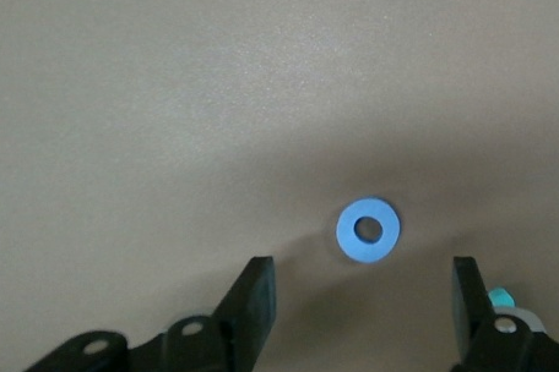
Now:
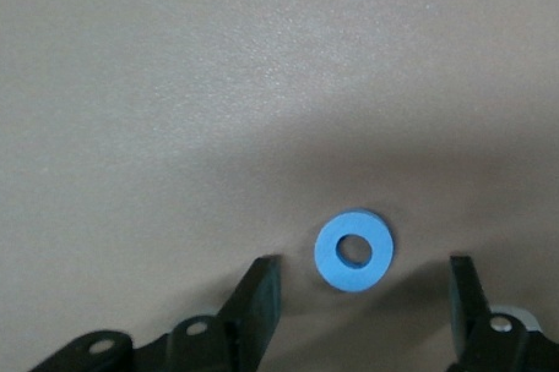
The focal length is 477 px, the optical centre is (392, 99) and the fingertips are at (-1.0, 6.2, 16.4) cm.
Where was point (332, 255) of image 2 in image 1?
[351, 233]
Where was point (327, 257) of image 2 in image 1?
[347, 235]
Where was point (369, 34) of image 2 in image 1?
[383, 56]
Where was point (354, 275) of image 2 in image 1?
[368, 249]
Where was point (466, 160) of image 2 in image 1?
[459, 159]
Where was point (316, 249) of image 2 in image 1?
[338, 228]
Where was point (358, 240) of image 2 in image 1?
[371, 221]
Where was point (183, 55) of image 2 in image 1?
[231, 69]
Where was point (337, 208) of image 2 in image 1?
[354, 196]
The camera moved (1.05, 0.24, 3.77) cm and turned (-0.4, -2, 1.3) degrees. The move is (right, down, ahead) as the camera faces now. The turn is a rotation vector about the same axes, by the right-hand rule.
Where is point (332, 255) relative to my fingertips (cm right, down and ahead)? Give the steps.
In image 1: (351, 233)
Lens distortion: small
Without the rotation = (351, 233) rotated by (0.4, 2, -1.3) degrees = (371, 230)
Shift in x = 371 - 332 = 39 px
Pixels from centre = 371 - 392 = -21 px
Depth = (focal length × move right - pixels from centre × move ahead) / shift = (477 × 1.05 - (-21) × 3.77) / 39 = (500.85 - (-79.17)) / 39 = 580.02 / 39 = 14.9 cm
Right of the camera = (x - centre x) × depth / focal length = (332 - 392) × 14.9 / 477 = -1.9 cm
Down from the camera = (y - centre y) × depth / focal length = (255 - 99) × 14.9 / 477 = 4.9 cm
From the fingertips = (right, down, depth) - fingertips = (-1.9, 4.9, 14.9) - (-1.0, 6.2, 16.4) = (-0.9, -1.3, -1.5) cm
Would the fingertips close on that exact spot? maybe
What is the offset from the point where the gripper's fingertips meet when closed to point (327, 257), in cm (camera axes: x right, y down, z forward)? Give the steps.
In image 1: (347, 235)
Lens distortion: small
Without the rotation = (347, 235) rotated by (0.4, 2, -1.3) degrees = (367, 232)
Shift in x = 367 - 327 = 40 px
Pixels from centre = 367 - 392 = -25 px
Depth = (focal length × move right - pixels from centre × move ahead) / shift = (477 × 1.05 - (-25) × 3.77) / 40 = (500.85 - (-94.25)) / 40 = 595.1 / 40 = 14.9 cm
Right of the camera = (x - centre x) × depth / focal length = (327 - 392) × 14.9 / 477 = -2.0 cm
Down from the camera = (y - centre y) × depth / focal length = (257 - 99) × 14.9 / 477 = 4.9 cm
From the fingertips = (right, down, depth) - fingertips = (-2.0, 4.9, 14.9) - (-1.0, 6.2, 16.4) = (-1.0, -1.3, -1.5) cm
Would the fingertips close on that exact spot? maybe
